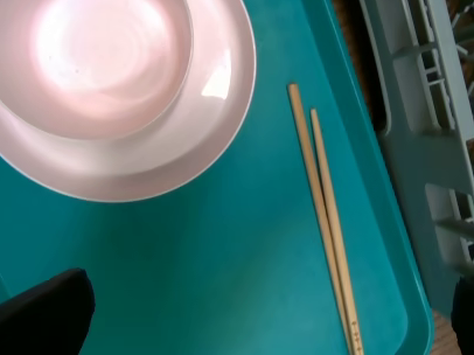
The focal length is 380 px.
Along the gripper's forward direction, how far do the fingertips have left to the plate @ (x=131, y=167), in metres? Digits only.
0.164

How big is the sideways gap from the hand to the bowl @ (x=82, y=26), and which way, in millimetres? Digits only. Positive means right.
-127

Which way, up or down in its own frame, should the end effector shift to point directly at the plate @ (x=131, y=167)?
down

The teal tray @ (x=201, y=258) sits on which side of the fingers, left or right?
left

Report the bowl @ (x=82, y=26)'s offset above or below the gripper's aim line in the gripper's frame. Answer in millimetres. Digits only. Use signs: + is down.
-39

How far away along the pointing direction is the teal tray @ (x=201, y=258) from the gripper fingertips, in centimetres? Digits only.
15.2

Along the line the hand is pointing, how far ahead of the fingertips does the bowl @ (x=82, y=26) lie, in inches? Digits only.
7.5

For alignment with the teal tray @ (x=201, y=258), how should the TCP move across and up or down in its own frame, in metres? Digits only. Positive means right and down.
-0.055, 0.124

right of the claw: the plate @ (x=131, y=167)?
No.

